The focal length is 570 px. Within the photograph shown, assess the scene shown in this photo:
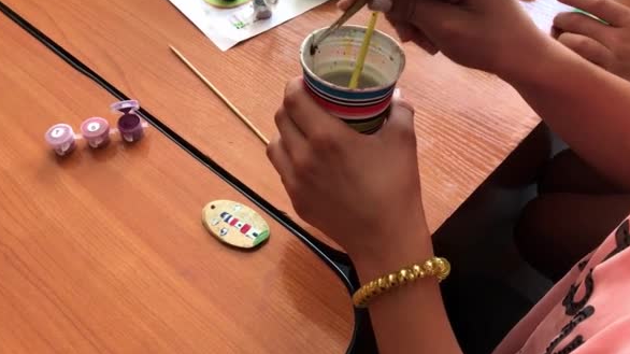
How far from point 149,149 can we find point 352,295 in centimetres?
28

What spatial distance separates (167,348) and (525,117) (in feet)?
1.65

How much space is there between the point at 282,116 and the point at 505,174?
14.2 inches

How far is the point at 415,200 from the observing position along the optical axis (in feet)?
1.64

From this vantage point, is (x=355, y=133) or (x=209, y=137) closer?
(x=355, y=133)

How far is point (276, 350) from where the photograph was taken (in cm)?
50

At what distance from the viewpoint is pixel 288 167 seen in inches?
20.0

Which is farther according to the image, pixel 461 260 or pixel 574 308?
pixel 461 260

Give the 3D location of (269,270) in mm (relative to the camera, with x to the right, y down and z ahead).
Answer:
(-45, 92, 560)

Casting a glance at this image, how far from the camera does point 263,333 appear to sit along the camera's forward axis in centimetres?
51

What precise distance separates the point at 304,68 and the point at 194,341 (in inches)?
10.1

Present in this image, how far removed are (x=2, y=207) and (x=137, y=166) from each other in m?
0.14

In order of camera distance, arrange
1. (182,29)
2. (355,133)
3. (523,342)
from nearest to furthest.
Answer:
1. (355,133)
2. (523,342)
3. (182,29)

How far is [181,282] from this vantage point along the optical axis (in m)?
0.54

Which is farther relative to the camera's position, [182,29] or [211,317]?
[182,29]

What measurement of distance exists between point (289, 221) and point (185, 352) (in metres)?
0.17

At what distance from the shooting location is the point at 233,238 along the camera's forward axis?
0.57 meters

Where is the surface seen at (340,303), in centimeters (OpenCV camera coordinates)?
(2, 12, 54)

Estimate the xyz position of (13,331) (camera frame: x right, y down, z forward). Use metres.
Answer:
(-0.26, 0.13, 0.49)

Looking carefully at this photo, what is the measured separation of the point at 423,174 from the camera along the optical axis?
0.65 meters

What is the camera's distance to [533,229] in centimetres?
92

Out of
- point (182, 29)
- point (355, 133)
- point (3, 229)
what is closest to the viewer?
point (355, 133)

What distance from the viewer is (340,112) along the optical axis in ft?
1.50
